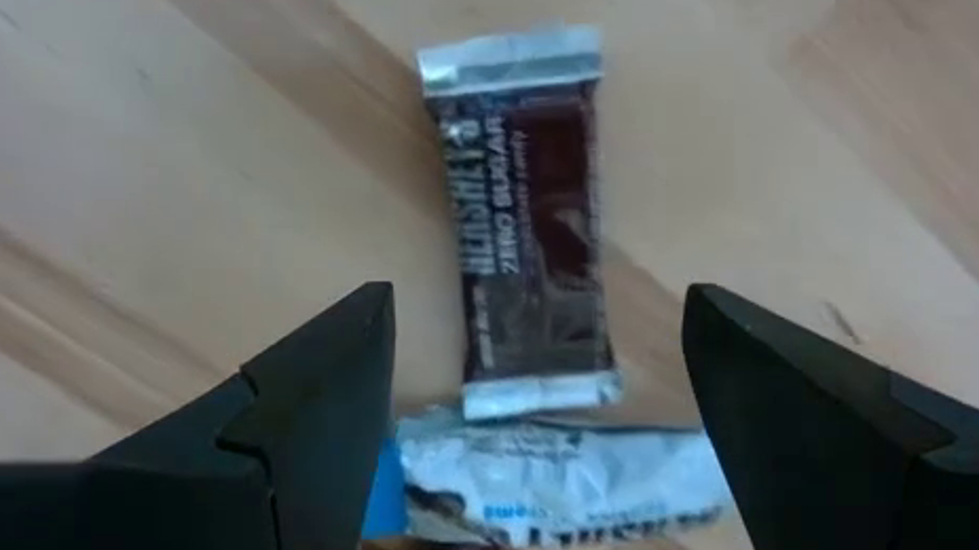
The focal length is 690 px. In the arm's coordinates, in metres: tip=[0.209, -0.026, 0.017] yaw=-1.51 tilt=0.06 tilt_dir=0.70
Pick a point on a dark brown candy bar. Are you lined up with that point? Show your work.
Dark brown candy bar: at (508, 83)
Where the gripper would land: (554, 270)
Gap right in the image ~ -0.009 m
Gap up in the image ~ 0.035 m
Image right, in the arm's axes = (cos(yaw), sin(yaw)) = (cos(-1.51), sin(-1.51)) = (0.061, -0.998)
Image up, in the arm's axes = (-sin(yaw), cos(yaw)) = (0.998, 0.061)
Move = gap right * image right + gap up * image up = -0.009 * (0.061, -0.998) + 0.035 * (0.998, 0.061) = (0.034, 0.011) m
Goal = tip + move = (0.209, -0.026) + (0.034, 0.011) = (0.243, -0.015) m
Length of the move = sqrt(0.034**2 + 0.011**2) = 0.036 m
Lined up (within 0.02 m)? 0.036 >= 0.02, so no
